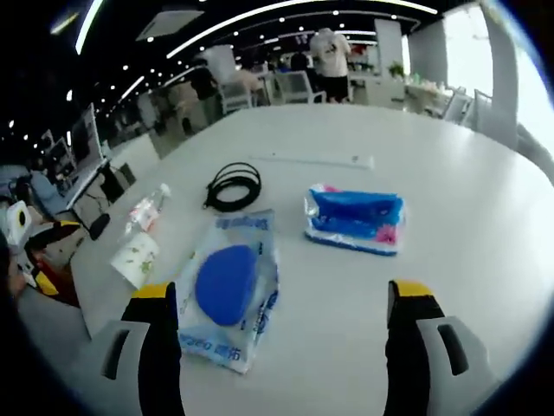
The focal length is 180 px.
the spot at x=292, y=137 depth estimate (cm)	51
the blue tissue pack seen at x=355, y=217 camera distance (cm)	23
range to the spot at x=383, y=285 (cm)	17
